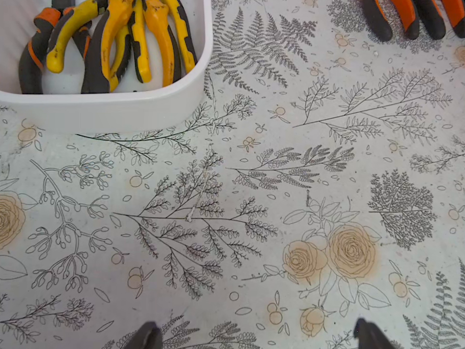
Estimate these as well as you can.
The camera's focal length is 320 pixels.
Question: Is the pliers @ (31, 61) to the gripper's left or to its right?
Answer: left

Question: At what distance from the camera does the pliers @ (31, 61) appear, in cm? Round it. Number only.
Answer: 25

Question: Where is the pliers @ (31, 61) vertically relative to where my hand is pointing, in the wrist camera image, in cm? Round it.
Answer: up by 3

